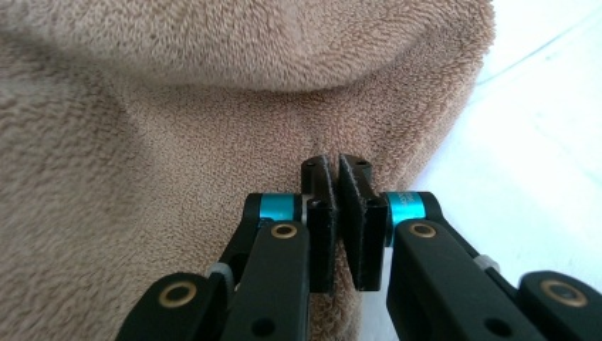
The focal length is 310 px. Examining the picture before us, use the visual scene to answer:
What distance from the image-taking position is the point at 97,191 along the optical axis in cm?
10.1

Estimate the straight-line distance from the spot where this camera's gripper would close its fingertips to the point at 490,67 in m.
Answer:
0.090

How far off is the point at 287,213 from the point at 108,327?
0.063m

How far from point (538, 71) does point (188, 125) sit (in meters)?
0.144

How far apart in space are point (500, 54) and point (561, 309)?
0.117 m

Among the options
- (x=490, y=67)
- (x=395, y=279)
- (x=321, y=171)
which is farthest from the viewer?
(x=490, y=67)

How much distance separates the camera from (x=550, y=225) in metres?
0.107

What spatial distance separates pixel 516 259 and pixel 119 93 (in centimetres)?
14.9

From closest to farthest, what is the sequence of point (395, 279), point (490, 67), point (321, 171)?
point (395, 279), point (321, 171), point (490, 67)

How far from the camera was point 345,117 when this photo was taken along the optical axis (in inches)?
4.21

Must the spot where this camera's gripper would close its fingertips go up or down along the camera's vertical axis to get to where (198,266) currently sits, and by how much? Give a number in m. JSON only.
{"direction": "down", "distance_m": 0.023}

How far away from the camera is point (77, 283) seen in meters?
0.091

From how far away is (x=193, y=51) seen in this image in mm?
88

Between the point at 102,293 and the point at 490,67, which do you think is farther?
the point at 490,67

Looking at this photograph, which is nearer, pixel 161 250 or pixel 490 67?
pixel 161 250

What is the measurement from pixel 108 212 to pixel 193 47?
0.196 ft

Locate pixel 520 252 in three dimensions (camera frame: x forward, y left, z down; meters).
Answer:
(0.104, -0.074, 0.028)

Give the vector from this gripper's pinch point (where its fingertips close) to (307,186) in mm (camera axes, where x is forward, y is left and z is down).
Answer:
(-18, 7, -1)

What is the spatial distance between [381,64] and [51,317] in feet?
0.401

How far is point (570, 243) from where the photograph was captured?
0.104 m

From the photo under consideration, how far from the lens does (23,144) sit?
3.72 inches

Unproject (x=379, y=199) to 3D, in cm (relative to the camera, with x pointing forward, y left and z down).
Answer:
(7.8, -2.0, 0.7)

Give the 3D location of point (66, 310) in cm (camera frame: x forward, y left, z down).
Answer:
(8.8, 6.7, 4.0)

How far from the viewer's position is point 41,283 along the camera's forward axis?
0.089 meters

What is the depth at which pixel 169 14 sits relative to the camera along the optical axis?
0.084m

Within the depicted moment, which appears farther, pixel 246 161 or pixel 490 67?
pixel 490 67

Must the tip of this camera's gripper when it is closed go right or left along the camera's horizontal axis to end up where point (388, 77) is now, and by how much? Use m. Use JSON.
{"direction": "right", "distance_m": 0.022}
